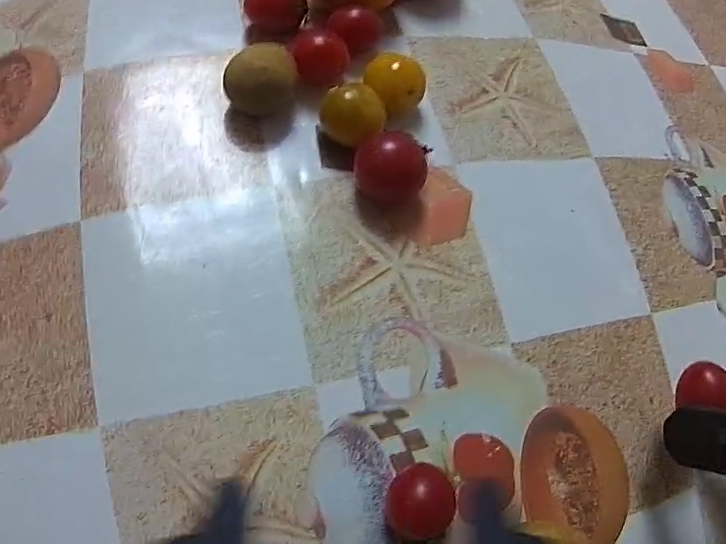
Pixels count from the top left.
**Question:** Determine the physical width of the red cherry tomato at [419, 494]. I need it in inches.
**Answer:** 0.7

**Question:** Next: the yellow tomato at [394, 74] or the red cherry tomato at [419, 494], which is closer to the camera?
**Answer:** red cherry tomato

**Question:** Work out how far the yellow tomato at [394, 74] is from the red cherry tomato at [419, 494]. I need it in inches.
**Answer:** 5.3

